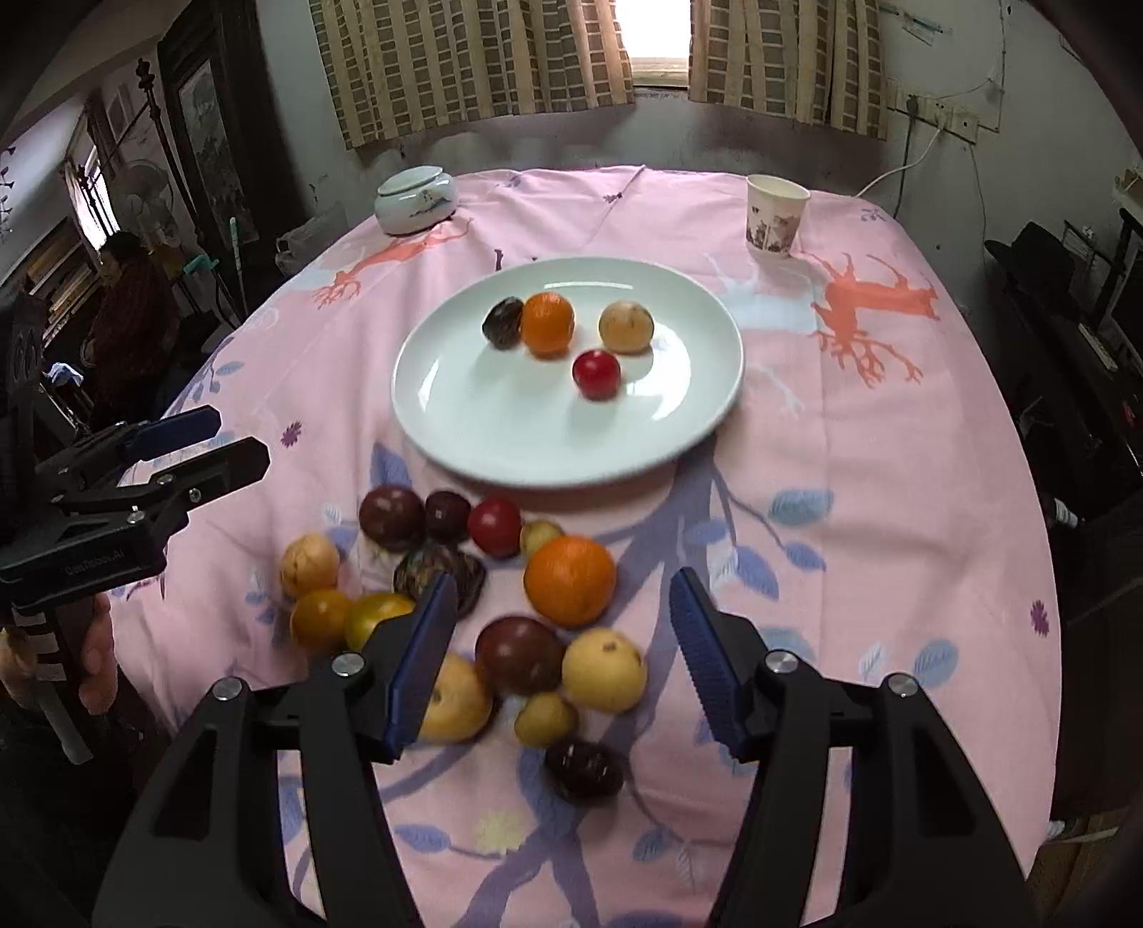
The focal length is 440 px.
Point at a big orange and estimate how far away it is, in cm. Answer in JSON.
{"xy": [569, 580], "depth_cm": 19.4}
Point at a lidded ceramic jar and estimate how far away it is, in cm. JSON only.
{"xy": [416, 198], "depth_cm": 53.7}
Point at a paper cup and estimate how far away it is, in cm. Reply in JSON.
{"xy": [774, 213], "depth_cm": 36.2}
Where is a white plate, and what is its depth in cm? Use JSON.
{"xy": [499, 435], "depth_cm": 29.3}
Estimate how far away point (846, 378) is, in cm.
28.4
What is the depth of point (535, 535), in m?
0.225
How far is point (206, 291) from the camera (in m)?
1.493
